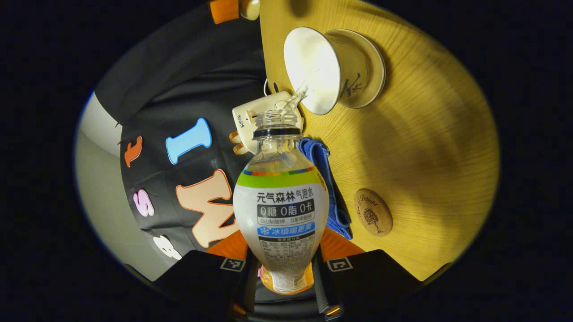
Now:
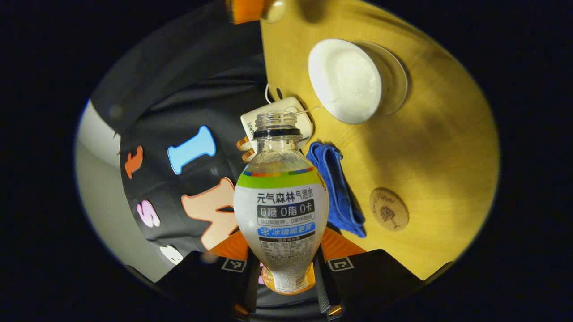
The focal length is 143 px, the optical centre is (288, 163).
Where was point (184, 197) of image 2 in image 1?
[179, 188]
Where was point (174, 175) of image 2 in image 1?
[170, 165]
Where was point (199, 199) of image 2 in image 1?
[192, 190]
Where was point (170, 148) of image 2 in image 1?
[168, 139]
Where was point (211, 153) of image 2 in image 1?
[207, 144]
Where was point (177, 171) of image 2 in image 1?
[173, 161]
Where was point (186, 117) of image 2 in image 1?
[186, 109]
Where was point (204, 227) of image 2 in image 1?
[196, 218]
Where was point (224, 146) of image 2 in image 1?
[220, 138]
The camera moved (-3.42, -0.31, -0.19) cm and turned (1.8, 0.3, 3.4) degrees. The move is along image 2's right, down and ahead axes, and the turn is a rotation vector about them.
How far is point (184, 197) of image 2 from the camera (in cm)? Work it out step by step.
Match in image 1: (179, 188)
Lens distortion: too large to triangulate
Depth: about 57.1 cm
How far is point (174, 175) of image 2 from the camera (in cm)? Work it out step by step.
Match in image 1: (170, 165)
Lens distortion: too large to triangulate
Depth: about 58.5 cm
